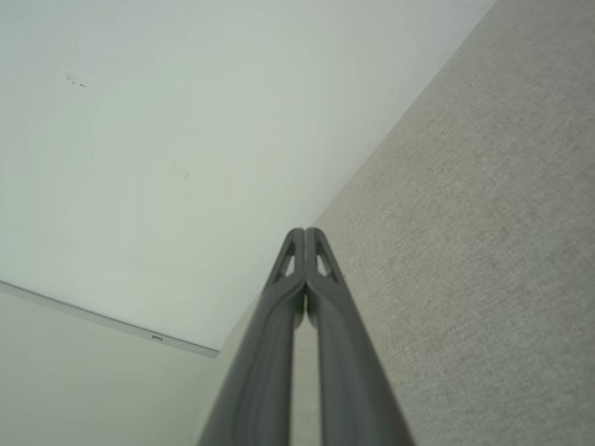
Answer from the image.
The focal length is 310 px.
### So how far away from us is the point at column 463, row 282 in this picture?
The camera is 19.3 centimetres from the point at column 463, row 282.

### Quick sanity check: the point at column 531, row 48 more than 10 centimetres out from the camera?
yes

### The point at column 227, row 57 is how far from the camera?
Close to 53.1 centimetres.

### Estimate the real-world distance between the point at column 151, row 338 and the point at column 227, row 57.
Around 100.1 centimetres, point to point.

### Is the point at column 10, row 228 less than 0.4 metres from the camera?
no

